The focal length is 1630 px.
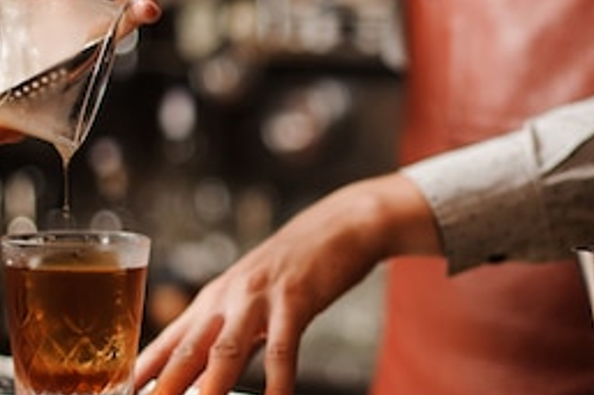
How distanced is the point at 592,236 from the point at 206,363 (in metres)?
0.44

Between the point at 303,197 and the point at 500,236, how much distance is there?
96.0 inches

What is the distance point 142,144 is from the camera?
166 inches

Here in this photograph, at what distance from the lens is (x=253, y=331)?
1267 mm

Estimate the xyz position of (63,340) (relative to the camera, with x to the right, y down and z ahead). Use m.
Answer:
(-0.17, 0.11, 1.23)

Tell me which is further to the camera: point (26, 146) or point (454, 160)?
point (26, 146)

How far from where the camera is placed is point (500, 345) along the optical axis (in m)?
2.01

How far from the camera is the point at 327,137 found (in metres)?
3.84

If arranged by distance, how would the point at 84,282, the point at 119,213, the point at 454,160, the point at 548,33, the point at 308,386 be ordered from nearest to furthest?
the point at 84,282 → the point at 454,160 → the point at 548,33 → the point at 308,386 → the point at 119,213

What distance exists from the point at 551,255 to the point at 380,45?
1.92m

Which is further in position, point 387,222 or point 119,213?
point 119,213

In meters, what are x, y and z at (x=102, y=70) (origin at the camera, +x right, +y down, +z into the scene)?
(-0.15, -0.10, 1.27)

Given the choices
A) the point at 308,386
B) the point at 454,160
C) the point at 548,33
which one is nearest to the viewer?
the point at 454,160

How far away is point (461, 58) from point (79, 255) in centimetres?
93

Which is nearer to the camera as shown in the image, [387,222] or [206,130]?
[387,222]

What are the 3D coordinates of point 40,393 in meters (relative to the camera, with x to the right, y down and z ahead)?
(-0.19, 0.15, 1.25)

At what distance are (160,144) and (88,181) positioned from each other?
23 cm

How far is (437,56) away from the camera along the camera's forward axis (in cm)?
209

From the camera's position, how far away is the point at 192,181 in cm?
404

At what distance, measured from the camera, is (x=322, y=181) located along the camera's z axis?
3.88 metres

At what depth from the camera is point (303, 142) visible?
3859 millimetres

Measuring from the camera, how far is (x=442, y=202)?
1441 millimetres

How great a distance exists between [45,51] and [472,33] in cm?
90
